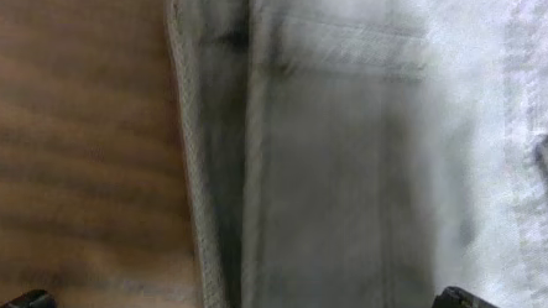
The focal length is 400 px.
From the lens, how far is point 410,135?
0.118 m

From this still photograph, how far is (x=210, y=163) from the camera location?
10.7 centimetres

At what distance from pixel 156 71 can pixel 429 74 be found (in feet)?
0.257

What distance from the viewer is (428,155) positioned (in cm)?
11.9

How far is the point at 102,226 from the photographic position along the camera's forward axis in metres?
0.100

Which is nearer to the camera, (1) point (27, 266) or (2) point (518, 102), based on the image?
(1) point (27, 266)

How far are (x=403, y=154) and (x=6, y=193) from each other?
0.342 feet

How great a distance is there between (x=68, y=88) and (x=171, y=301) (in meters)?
0.062

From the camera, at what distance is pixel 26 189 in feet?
0.305

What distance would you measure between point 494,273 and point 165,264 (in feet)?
0.318

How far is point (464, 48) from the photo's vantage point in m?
0.127

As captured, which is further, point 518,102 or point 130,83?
point 518,102

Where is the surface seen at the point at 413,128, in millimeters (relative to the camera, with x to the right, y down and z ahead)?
(40, -7, 119)

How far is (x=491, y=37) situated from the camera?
0.430ft

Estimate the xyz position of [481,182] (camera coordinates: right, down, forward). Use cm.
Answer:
(6.2, 0.9, 12.5)

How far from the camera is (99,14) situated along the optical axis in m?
0.100

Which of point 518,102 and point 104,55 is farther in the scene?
point 518,102

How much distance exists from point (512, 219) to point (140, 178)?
0.112 meters

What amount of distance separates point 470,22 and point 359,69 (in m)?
0.043

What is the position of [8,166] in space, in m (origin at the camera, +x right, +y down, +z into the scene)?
(-0.064, 0.003, 0.091)

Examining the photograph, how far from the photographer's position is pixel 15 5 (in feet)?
0.304
